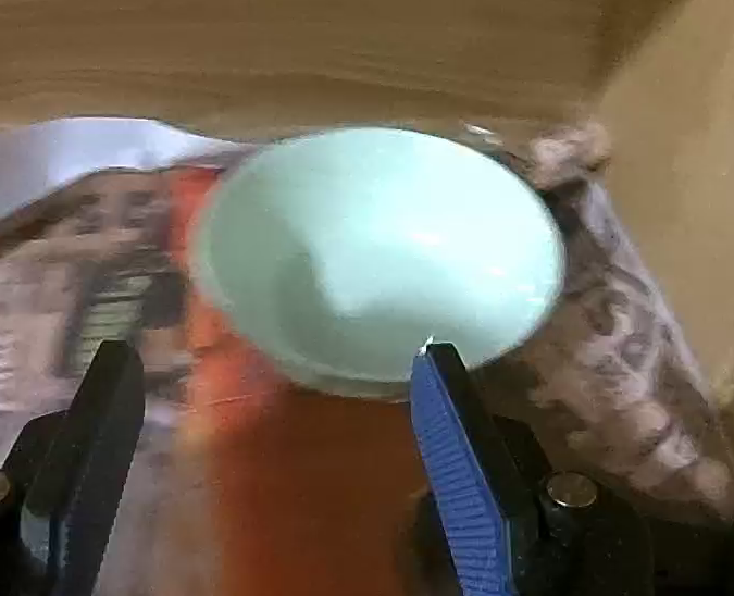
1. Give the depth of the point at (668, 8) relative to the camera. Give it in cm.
24.3 centimeters
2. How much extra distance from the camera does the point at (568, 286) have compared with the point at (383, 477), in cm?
7.2 centimeters
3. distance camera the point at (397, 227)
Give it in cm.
31.7 centimeters
